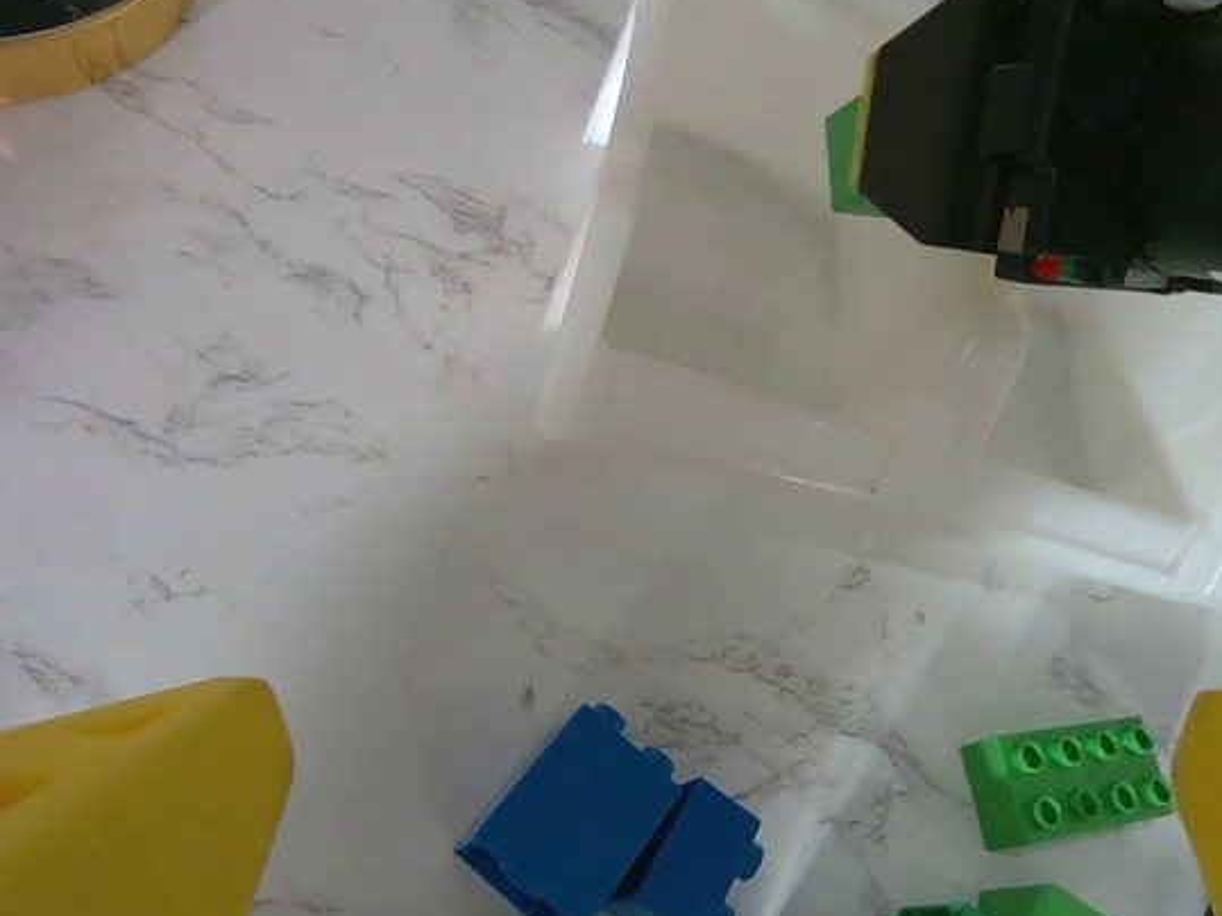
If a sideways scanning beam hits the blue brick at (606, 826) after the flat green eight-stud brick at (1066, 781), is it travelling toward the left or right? left
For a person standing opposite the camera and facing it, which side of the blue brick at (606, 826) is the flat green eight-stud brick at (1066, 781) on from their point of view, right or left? left
